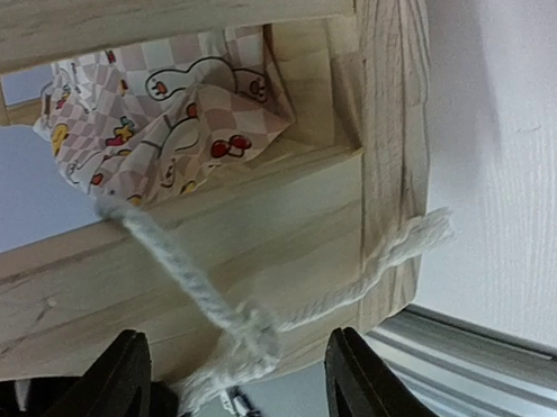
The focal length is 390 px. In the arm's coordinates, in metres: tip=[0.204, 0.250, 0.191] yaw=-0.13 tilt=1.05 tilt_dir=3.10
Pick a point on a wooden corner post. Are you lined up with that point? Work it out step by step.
Wooden corner post: at (389, 51)
Spot straight below the gripper: (531, 151)
Offset right in the image ≈ -0.038 m
Offset up in the image ≈ 0.057 m
Image right, in the arm's axes = (cos(yaw), sin(yaw)) = (cos(-0.13), sin(-0.13)) = (0.992, -0.130)
Image up, in the arm's axes = (-sin(yaw), cos(yaw)) = (0.130, 0.992)
Move = offset right × image right + offset up × image up = -0.038 × (0.992, -0.130) + 0.057 × (0.130, 0.992) = (-0.030, 0.061) m
Target = tip + move = (0.204, 0.250) + (-0.030, 0.061) = (0.174, 0.311) m
Length of the move = √((-0.030)² + 0.061²) = 0.068 m
Lined up (within 0.02 m)? 0.068 ≥ 0.02, so no
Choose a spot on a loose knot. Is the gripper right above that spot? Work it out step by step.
Loose knot: at (251, 332)
Spot straight below the gripper: (531, 151)
Offset right in the image ≈ -0.015 m
Offset up in the image ≈ -0.023 m
Image right, in the arm's axes = (cos(yaw), sin(yaw)) = (cos(-0.13), sin(-0.13)) = (0.992, -0.130)
Image up, in the arm's axes = (-sin(yaw), cos(yaw)) = (0.130, 0.992)
Move = offset right × image right + offset up × image up = -0.015 × (0.992, -0.130) + (-0.023) × (0.130, 0.992) = (-0.018, -0.021) m
Target = tip + move = (0.204, 0.250) + (-0.018, -0.021) = (0.186, 0.229) m
Length of the move = √((-0.018)² + (-0.021)²) = 0.028 m
Lined up (within 0.02 m)? 0.028 ≥ 0.02, so no
